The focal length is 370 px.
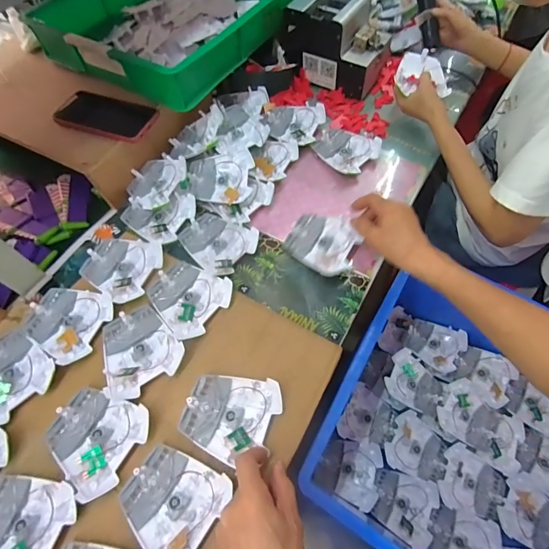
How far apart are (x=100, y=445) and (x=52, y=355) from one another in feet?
0.428

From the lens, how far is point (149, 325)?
0.518 meters

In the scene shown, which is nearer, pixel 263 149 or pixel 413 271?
pixel 413 271

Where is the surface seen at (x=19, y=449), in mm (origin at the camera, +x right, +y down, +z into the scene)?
(-297, 201, 462)

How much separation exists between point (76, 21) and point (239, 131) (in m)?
0.403

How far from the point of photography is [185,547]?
1.318 feet

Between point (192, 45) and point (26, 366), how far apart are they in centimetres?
54.7

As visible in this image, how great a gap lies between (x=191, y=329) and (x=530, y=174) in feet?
1.623

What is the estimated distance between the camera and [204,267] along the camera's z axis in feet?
1.781

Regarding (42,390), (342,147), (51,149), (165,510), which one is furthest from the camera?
(342,147)

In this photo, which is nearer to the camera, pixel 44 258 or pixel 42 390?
pixel 42 390

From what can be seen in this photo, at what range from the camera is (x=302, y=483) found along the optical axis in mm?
485

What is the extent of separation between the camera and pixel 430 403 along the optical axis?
69.4 cm

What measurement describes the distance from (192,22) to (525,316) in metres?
0.699

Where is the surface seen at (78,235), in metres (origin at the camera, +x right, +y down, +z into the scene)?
(-0.320, -0.067, 0.611)

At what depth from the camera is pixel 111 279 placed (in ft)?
1.781

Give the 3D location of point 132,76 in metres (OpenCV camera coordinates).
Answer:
(-0.230, -0.324, 0.576)

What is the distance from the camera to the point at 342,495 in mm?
664

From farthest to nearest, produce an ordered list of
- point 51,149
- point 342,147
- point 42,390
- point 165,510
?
1. point 342,147
2. point 51,149
3. point 42,390
4. point 165,510

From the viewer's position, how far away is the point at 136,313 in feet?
1.719

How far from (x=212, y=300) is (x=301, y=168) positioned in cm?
28.9

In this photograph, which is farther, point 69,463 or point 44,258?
point 44,258

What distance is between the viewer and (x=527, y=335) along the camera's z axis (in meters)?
0.395
